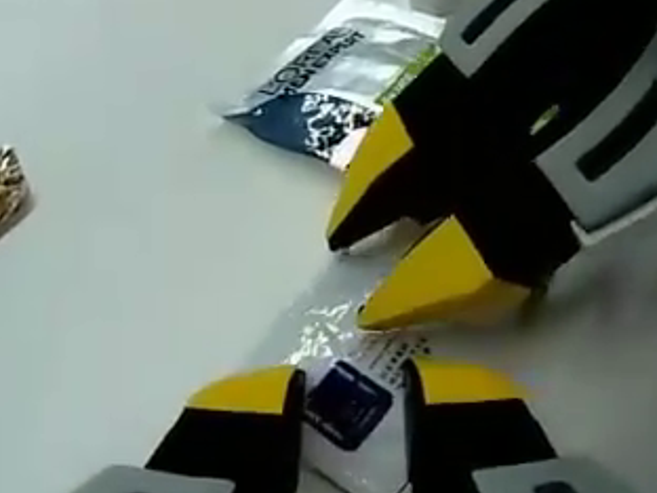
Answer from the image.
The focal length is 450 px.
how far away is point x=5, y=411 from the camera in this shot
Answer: Looks like 13.8 cm.
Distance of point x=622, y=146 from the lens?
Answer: Approximately 7.7 cm.
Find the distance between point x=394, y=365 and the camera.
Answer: It's roughly 13.8 cm from the lens.
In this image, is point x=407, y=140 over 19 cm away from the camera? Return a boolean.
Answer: false
